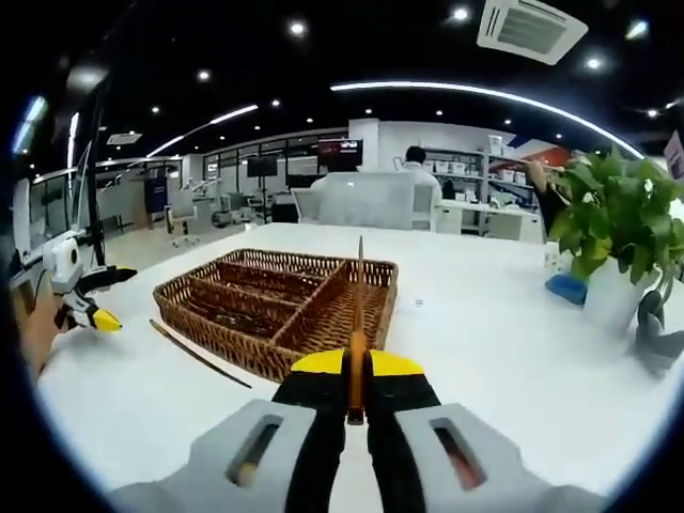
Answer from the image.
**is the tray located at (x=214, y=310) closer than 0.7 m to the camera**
Yep.

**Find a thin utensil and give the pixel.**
(x=198, y=356)

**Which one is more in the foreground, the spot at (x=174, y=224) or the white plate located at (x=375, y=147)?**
Not visible.

